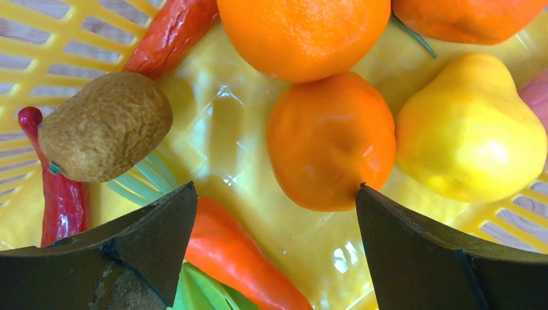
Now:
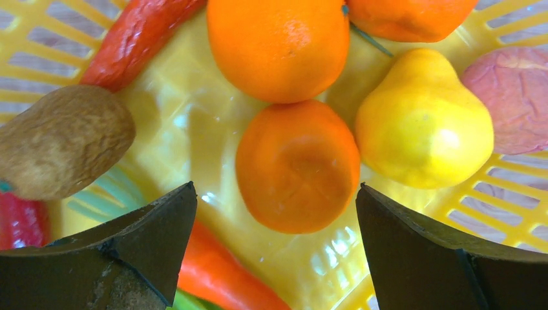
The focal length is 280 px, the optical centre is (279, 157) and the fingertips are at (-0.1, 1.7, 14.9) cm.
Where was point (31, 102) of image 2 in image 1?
[80, 88]
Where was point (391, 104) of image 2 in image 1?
[438, 108]
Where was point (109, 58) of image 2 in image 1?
[152, 46]
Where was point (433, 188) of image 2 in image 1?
[467, 200]
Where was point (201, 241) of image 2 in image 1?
[228, 230]
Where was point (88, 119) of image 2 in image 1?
[129, 107]
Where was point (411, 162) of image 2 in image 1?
[449, 170]
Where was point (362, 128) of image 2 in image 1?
[403, 129]
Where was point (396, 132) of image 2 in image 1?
[439, 137]
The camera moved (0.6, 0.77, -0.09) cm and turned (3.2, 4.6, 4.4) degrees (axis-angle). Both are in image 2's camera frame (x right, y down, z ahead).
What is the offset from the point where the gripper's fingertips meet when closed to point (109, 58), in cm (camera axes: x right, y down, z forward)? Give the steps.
Match in image 1: (152, 46)
Lens distortion: small
With the camera's turn undone = (152, 46) rotated by (-3.2, -4.6, -4.4) degrees = (119, 71)
Disparity in y = 71 - 58 = 13 px
Pixels from centre = 71 - 157 = -86 px
Depth = (focal length · move down - pixels from centre · move ahead) / disparity = (280 · 0.77 - (-86) · (-0.09)) / 13 = (215.6 - 7.74) / 13 = 207.86 / 13 = 16.0 cm
Right of the camera = (x - centre x) · depth / focal length = (109 - 279) · 16.0 / 280 = -9.7 cm
Down from the camera = (y - centre y) · depth / focal length = (58 - 157) · 16.0 / 280 = -5.7 cm
From the fingertips = (right, down, depth) - fingertips = (-9.7, -5.7, 16.0) - (-0.1, 1.7, 14.9) = (-9.6, -7.4, 1.1) cm
Between the fingers? no
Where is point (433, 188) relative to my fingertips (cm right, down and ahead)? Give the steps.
Match in image 1: (467, 200)
Lens distortion: small, but the shift is too small to rely on once the turn is undone
Depth ≈ 16.8 cm
Right of the camera = (x - centre x) · depth / focal length = (433 - 279) · 16.8 / 280 = 9.2 cm
Down from the camera = (y - centre y) · depth / focal length = (188 - 157) · 16.8 / 280 = 1.9 cm
From the fingertips = (right, down, depth) - fingertips = (9.2, 1.9, 16.8) - (-0.1, 1.7, 14.9) = (9.3, 0.2, 1.9) cm
Between the fingers? no
